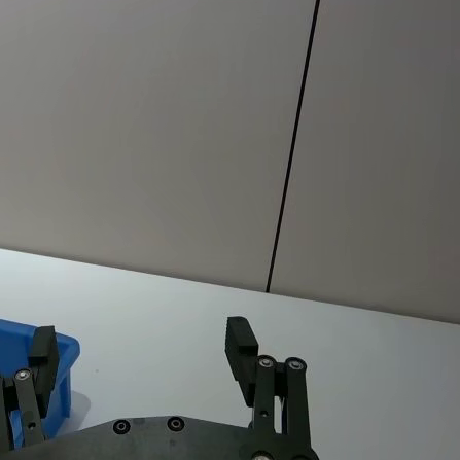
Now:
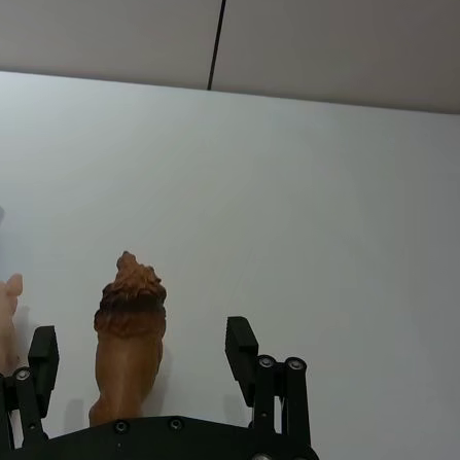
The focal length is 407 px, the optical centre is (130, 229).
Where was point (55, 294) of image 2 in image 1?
out of view
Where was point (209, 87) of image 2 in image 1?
[268, 289]
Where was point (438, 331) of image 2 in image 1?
out of view
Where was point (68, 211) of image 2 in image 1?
[143, 407]
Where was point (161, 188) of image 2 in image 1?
[224, 391]
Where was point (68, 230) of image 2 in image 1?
hidden
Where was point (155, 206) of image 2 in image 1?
[219, 409]
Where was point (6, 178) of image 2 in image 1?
[94, 369]
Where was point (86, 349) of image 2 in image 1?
out of view
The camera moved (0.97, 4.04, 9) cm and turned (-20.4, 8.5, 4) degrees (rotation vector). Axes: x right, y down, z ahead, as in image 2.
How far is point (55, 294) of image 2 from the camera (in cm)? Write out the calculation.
In image 1: out of view, so can't triangulate
Depth by eye ≈ 26.3 cm
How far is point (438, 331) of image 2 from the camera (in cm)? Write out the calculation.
In image 1: out of view, so can't triangulate
Depth by eye ≈ 25.2 cm
